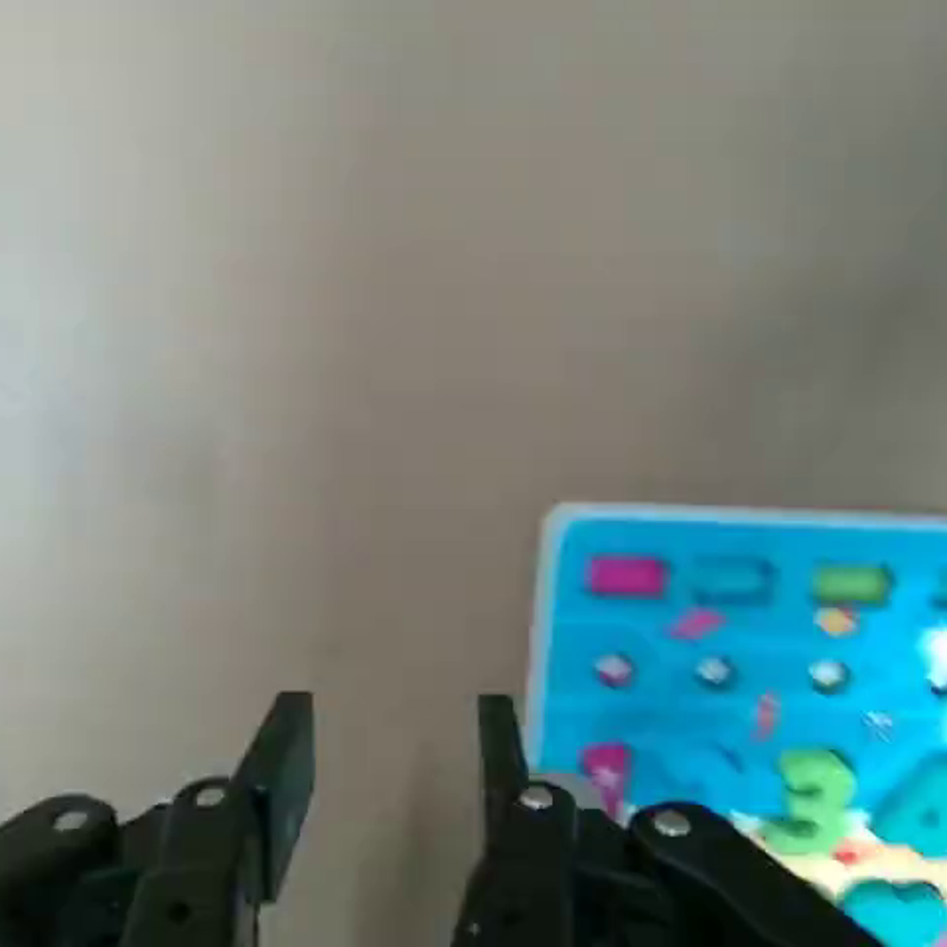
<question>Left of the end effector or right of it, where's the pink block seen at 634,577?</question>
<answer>right</answer>
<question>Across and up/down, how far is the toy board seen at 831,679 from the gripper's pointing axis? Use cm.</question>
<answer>right: 13.6 cm, then down: 2.5 cm</answer>
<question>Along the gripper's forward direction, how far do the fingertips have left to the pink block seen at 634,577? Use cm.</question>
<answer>around 8.7 cm</answer>
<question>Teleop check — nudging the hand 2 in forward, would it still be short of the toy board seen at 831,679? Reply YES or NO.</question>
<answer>YES</answer>
